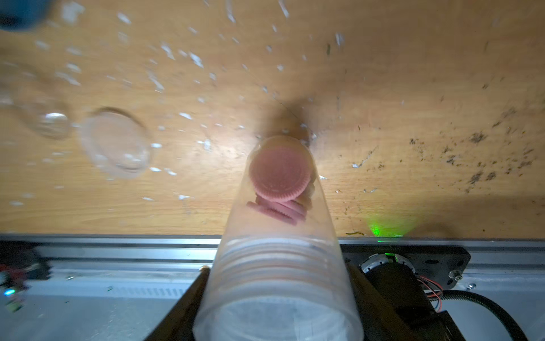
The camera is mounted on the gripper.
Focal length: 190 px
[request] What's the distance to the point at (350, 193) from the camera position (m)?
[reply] 0.218 metres
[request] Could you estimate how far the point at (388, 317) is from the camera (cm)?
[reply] 6.6 centimetres
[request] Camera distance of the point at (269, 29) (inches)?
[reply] 6.0 inches
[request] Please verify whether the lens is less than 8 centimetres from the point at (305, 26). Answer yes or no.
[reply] no
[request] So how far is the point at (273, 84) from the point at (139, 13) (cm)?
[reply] 11.9 centimetres
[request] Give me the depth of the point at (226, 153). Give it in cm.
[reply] 20.4 centimetres
